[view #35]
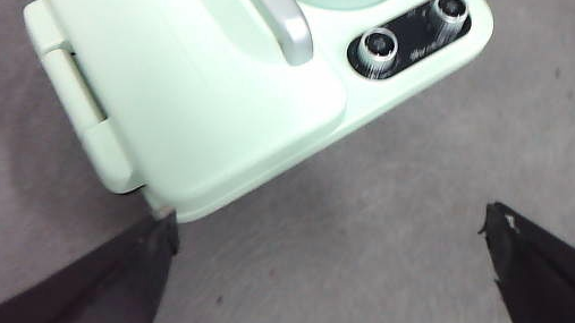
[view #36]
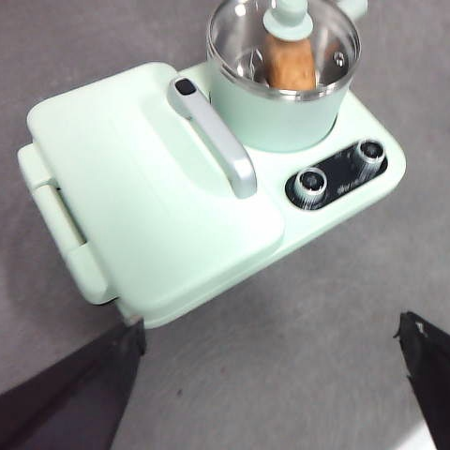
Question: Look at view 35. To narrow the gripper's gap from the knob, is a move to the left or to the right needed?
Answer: right

